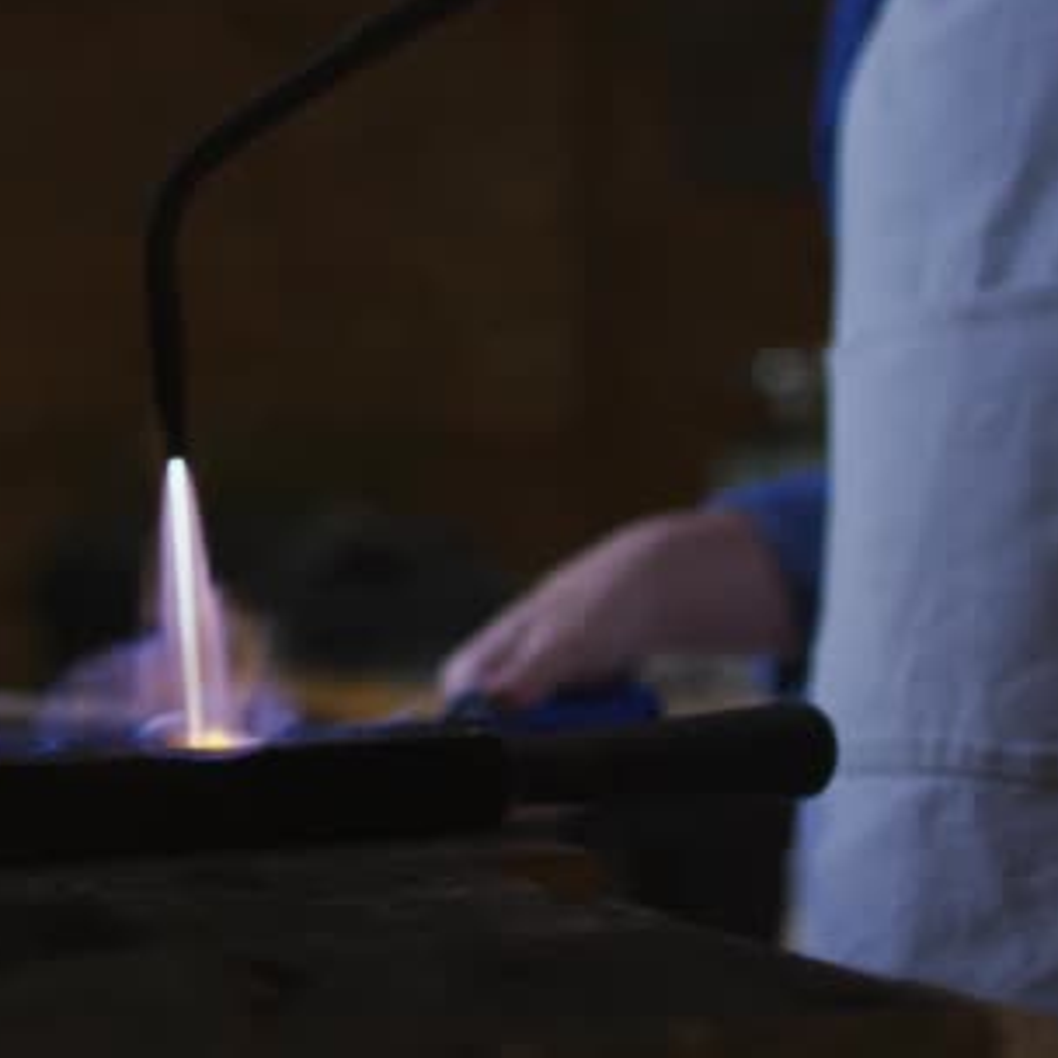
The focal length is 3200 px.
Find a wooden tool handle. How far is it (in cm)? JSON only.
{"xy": [683, 756], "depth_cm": 92.6}
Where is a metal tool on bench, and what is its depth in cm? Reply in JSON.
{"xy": [102, 802], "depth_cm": 86.1}
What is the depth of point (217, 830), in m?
0.872
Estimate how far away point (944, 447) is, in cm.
107.3
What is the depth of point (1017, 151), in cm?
106.7
